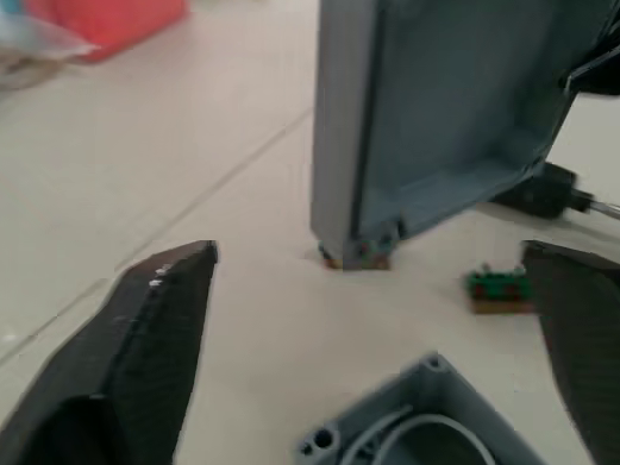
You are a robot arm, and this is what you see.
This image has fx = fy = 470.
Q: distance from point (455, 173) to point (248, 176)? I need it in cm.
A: Approx. 22.3 cm
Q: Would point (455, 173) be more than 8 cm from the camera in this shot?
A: Yes
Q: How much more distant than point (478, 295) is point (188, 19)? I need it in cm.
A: Approx. 30.4 cm
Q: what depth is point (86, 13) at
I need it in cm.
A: Approx. 41.3 cm
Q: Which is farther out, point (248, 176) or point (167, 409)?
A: Point (248, 176)
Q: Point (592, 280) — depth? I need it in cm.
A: Approx. 7.4 cm
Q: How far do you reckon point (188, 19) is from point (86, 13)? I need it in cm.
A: Approx. 18.1 cm
